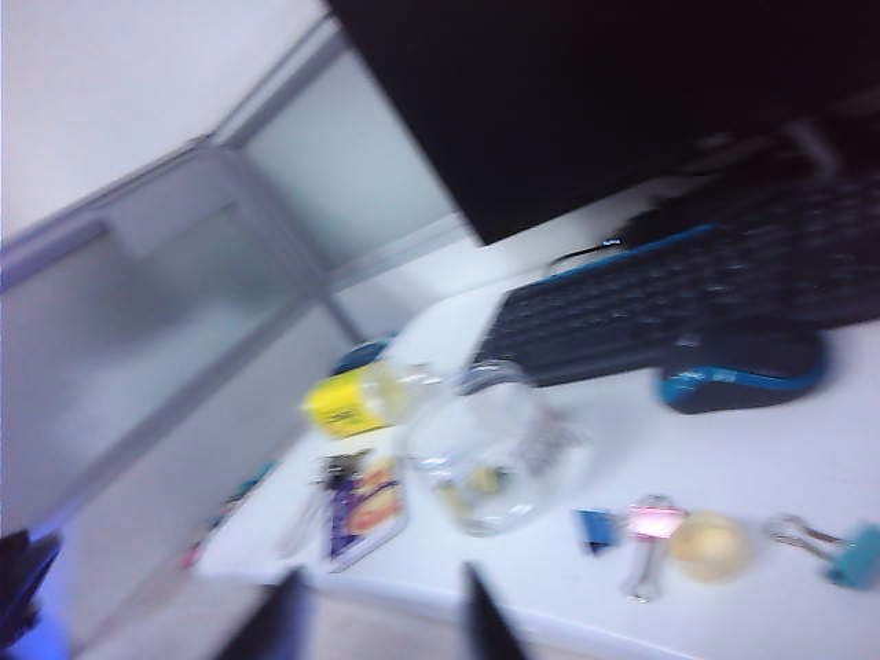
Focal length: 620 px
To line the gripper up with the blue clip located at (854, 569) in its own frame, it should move 15.9 centimeters right and 11.8 centimeters down.
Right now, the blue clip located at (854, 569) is 21.9 centimeters from the gripper tips.
